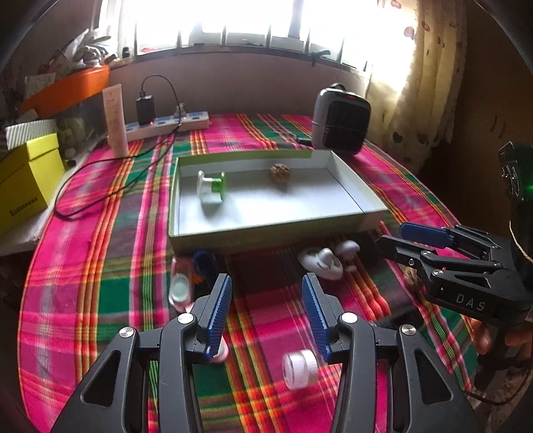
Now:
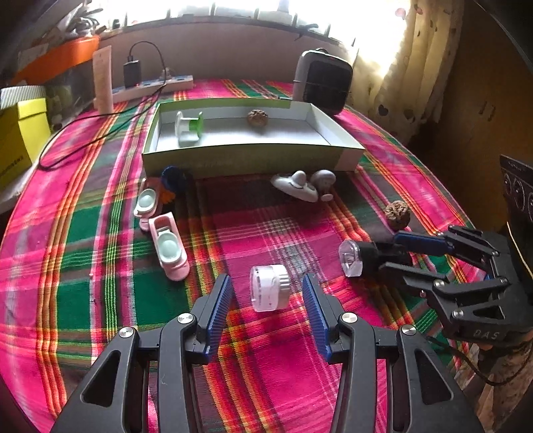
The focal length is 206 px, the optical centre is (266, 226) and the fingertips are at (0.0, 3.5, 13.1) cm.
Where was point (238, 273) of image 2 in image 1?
[272, 354]
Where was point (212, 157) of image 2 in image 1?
[240, 236]
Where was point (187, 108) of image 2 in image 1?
[207, 162]
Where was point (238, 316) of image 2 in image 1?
[271, 389]
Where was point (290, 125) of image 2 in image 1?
[313, 178]
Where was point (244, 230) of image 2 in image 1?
[275, 311]
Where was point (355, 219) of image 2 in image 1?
[376, 287]
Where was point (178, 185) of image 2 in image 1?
[209, 269]
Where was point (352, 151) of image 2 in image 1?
[375, 214]
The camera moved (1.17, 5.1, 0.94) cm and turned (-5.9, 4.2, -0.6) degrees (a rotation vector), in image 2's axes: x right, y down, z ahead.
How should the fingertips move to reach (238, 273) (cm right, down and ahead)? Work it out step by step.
Match in image 1: (272, 354)
Lens distortion: too large to triangulate
Estimated depth ≈ 13.5 cm
Right of the camera = (x − centre x) × depth / focal length = (238 − 266) × 13.5 / 206 = -1.8 cm
Down from the camera = (y − centre y) × depth / focal length = (273 − 226) × 13.5 / 206 = 3.1 cm
From the fingertips = (right, down, depth) − fingertips = (-1.8, 3.1, 13.5) − (0.0, 3.5, 13.1) = (-1.8, -0.4, 0.4) cm
Is that point where the fingertips would close? maybe
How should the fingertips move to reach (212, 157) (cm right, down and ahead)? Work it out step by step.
Match in image 1: (240, 236)
Lens distortion: too large to triangulate
Estimated depth ≈ 16.8 cm
Right of the camera ≈ -4.7 cm
Down from the camera ≈ -6.0 cm
From the fingertips = (right, down, depth) − fingertips = (-4.7, -6.0, 16.8) − (0.0, 3.5, 13.1) = (-4.7, -9.5, 3.7) cm
Is that point where the fingertips would close? no
